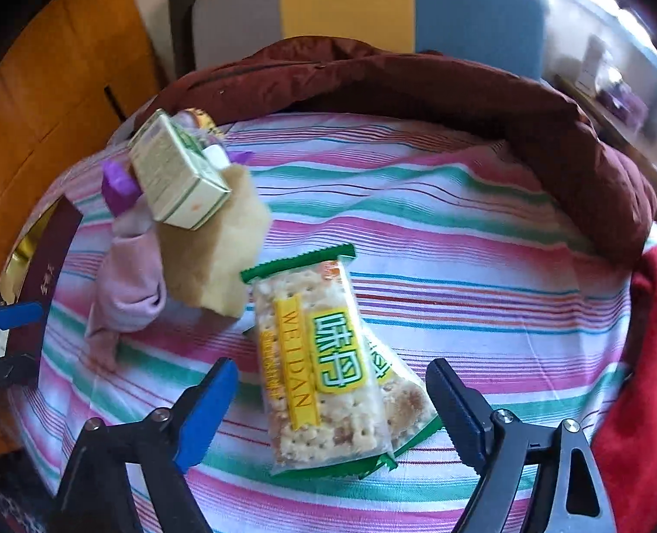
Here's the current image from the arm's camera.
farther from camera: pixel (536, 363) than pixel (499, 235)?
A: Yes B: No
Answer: B
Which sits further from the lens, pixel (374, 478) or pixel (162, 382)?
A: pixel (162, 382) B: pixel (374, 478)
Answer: A
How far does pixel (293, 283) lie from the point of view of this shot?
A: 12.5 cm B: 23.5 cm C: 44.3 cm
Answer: A
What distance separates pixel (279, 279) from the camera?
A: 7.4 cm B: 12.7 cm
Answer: B
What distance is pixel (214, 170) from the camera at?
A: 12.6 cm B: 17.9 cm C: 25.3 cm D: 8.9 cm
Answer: A
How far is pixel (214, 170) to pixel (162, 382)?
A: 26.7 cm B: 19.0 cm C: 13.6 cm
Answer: C
